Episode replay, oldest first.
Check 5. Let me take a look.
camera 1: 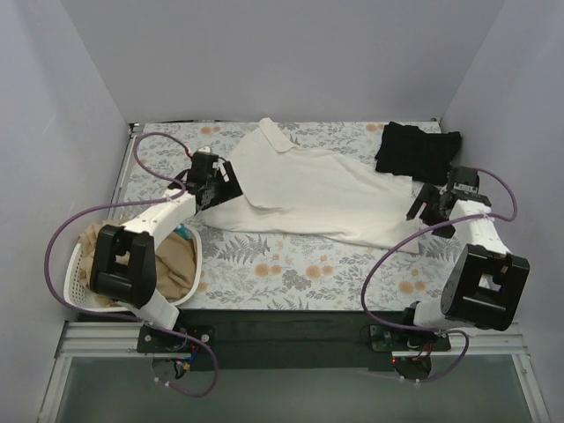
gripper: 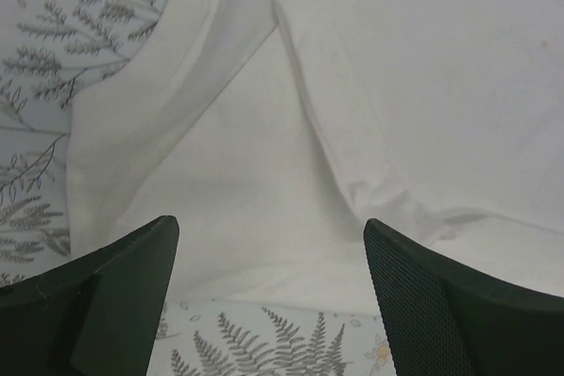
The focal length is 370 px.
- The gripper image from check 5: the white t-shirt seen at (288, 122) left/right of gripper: right
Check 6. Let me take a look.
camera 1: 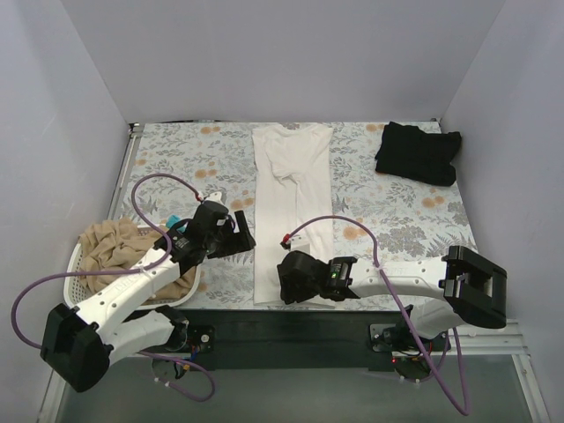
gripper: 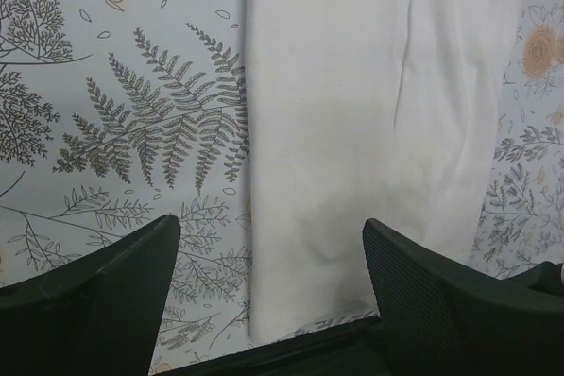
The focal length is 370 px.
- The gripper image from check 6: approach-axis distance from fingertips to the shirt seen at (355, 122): 0.127 m
